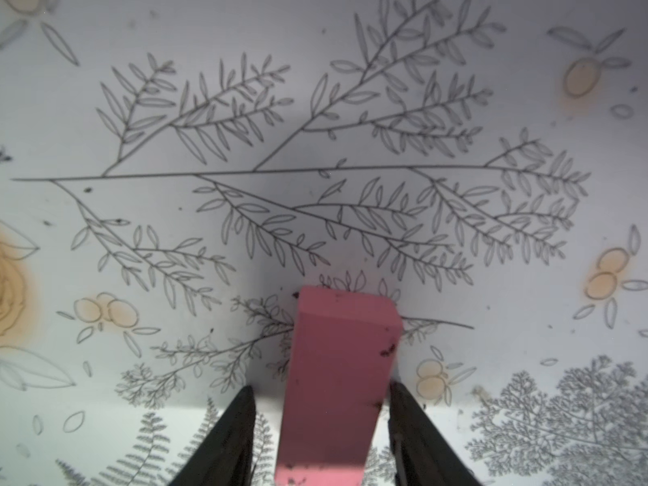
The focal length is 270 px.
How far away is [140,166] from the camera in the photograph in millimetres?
73

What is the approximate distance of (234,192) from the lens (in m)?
0.076

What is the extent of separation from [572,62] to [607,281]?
2.51 inches

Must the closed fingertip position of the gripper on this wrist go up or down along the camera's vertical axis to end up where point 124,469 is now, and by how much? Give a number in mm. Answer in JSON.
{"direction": "down", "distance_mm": 32}

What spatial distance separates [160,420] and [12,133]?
0.094 m

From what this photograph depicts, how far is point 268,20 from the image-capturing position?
0.064m

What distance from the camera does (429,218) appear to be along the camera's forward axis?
0.080m

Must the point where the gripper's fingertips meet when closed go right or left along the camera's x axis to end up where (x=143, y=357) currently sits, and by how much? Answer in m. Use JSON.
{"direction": "left", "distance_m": 0.060}

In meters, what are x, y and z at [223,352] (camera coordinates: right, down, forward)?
(-0.034, 0.035, 0.091)

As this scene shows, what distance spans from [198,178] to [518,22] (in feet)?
0.288

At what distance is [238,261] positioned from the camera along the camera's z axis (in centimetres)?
8.2

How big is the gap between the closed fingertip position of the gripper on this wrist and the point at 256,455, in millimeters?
39

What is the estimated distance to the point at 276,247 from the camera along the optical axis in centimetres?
8.1

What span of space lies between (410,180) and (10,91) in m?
0.104

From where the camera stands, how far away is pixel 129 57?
6.5 cm

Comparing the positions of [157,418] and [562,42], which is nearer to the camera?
[562,42]

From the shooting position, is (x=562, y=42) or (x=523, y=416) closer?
(x=562, y=42)

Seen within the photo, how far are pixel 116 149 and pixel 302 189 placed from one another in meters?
0.050

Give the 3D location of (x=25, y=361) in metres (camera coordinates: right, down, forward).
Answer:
(-0.100, 0.037, 0.090)

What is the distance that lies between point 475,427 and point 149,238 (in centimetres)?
13.1

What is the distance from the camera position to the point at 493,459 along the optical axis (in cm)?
11.1

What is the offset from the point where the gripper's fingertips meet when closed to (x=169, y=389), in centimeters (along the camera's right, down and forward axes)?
(-5.4, -0.3, 0.0)

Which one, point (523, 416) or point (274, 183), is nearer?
point (274, 183)

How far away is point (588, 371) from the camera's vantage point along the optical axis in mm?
99

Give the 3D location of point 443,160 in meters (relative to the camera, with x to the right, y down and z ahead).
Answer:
(0.033, -0.021, 0.075)
